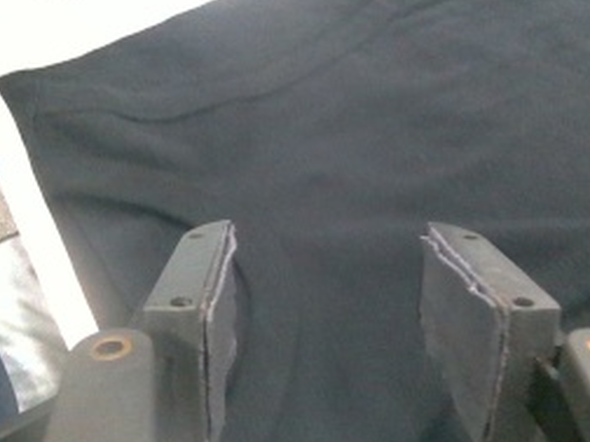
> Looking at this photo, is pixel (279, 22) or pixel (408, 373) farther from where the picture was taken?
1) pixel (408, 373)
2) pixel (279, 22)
2
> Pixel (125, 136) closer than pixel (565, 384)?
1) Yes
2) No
2
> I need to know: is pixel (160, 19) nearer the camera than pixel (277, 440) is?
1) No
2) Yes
1
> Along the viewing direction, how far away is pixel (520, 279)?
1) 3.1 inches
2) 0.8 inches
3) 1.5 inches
1
